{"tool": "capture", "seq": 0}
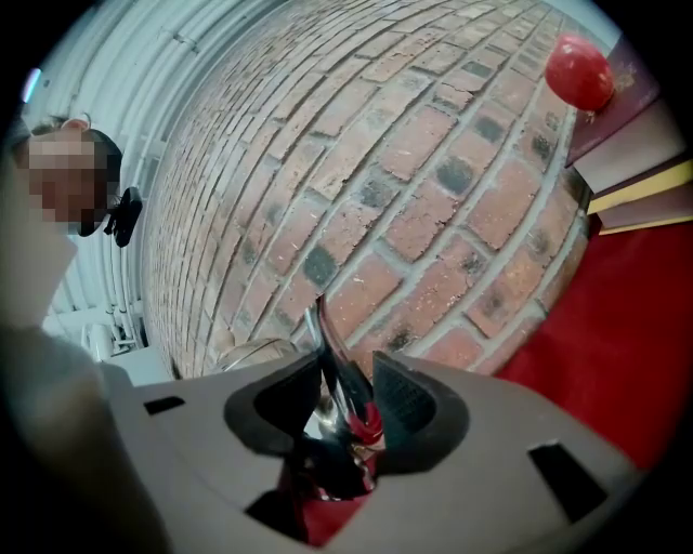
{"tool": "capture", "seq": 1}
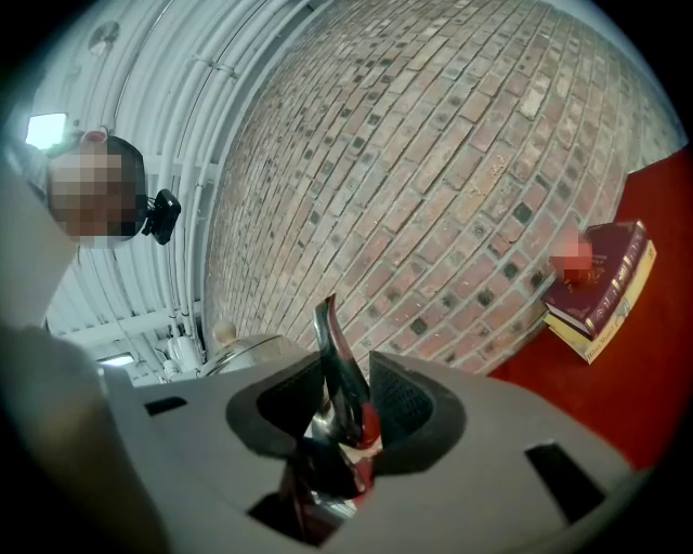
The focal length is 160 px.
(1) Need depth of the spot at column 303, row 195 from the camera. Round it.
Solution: Somewhere near 0.54 metres.
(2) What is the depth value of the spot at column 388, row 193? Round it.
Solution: I'd say 0.40 metres.
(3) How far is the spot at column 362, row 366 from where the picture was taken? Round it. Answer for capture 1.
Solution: 0.52 metres.
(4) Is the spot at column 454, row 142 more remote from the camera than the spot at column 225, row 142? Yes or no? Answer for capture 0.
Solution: no
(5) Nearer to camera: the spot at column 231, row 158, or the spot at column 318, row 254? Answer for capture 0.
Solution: The spot at column 318, row 254 is nearer.
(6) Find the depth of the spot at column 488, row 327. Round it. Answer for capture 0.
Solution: It's 0.13 metres away.
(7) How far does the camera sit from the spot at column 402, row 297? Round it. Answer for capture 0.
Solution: The camera is 0.16 metres from the spot at column 402, row 297.
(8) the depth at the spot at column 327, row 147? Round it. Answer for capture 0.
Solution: That's 0.18 metres.
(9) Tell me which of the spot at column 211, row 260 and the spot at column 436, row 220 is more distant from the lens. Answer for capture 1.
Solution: The more distant is the spot at column 211, row 260.
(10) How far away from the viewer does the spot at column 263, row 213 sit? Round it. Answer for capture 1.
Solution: Somewhere near 0.68 metres.
